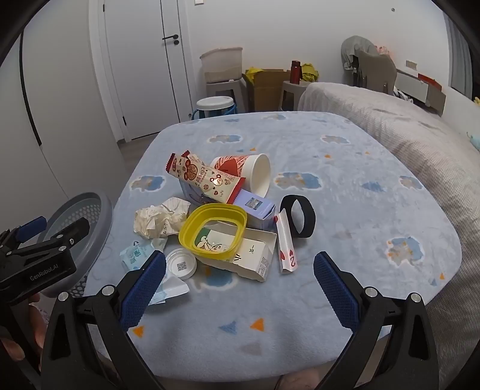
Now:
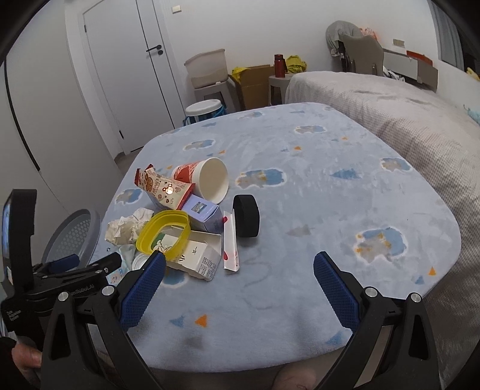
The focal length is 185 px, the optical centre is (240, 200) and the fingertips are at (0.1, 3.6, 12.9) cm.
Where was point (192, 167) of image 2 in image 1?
[241, 160]
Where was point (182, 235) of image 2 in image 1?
[238, 232]
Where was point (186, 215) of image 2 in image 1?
[242, 210]
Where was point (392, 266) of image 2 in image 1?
[414, 269]
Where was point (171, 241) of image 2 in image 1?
[220, 238]
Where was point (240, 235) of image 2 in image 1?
[295, 235]
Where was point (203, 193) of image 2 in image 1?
[253, 188]
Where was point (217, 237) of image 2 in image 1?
[272, 235]
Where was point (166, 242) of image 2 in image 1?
[212, 239]
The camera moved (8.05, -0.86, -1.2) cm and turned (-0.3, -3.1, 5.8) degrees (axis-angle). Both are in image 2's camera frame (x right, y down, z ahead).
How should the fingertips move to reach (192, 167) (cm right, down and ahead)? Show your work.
Match in image 1: (241, 160)
Lens distortion: small
Corrected for the turn = (241, 160) rotated by (0.3, 3.1, -5.8) degrees = (247, 159)
Parallax in x = 247 − 192 = 55 px
Pixels from centre = 247 − 240 = 7 px
Depth = (focal length × move right − pixels from centre × move ahead) ÷ parallax = (185 × 8.05 − 7 × (-1.2)) ÷ 55 = (1489.25 − (-8.4)) ÷ 55 = 1497.65 ÷ 55 = 27.2 cm
Right of the camera ≈ -7.3 cm
Down from the camera ≈ -5.2 cm
Offset = (right, down, depth) − fingertips = (-7.3, -5.2, 27.2) − (0.1, 3.6, 12.9) = (-7.4, -8.8, 14.3) cm
Between the fingers? no
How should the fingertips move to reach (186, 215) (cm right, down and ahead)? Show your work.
Match in image 1: (242, 210)
Lens distortion: small
Corrected for the turn = (242, 210) rotated by (0.3, 3.1, -5.8) degrees = (253, 208)
Parallax in x = 253 − 186 = 67 px
Pixels from centre = 253 − 240 = 13 px
Depth = (focal length × move right − pixels from centre × move ahead) ÷ parallax = (185 × 8.05 − 13 × (-1.2)) ÷ 67 = (1489.25 − (-15.6)) ÷ 67 = 1504.85 ÷ 67 = 22.5 cm
Right of the camera ≈ -6.8 cm
Down from the camera ≈ 1.8 cm
Offset = (right, down, depth) − fingertips = (-6.8, 1.8, 22.5) − (0.1, 3.6, 12.9) = (-6.9, -1.8, 9.6) cm
Between the fingers? no
